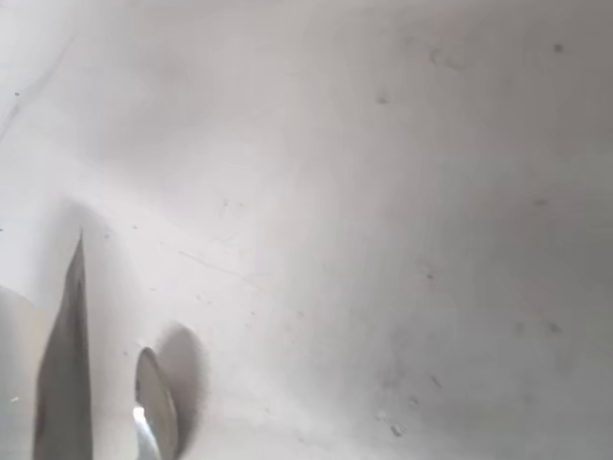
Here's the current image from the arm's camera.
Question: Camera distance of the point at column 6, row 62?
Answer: 0.463 m.

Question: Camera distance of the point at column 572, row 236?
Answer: 0.154 m.

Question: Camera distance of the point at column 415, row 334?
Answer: 0.177 m.

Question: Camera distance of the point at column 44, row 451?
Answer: 0.094 m.

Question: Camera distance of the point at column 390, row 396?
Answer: 0.181 m.

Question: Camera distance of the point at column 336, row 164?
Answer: 0.199 m.

